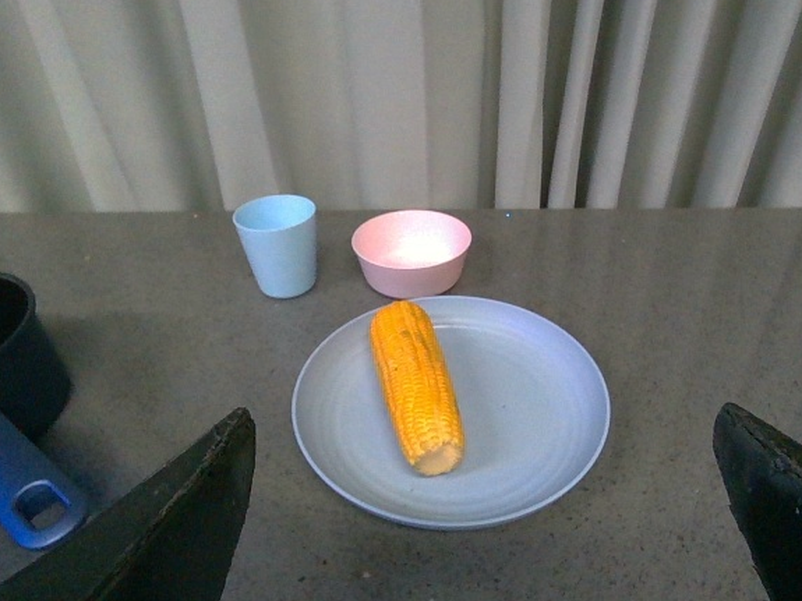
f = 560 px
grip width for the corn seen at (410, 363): 1.8 inches.
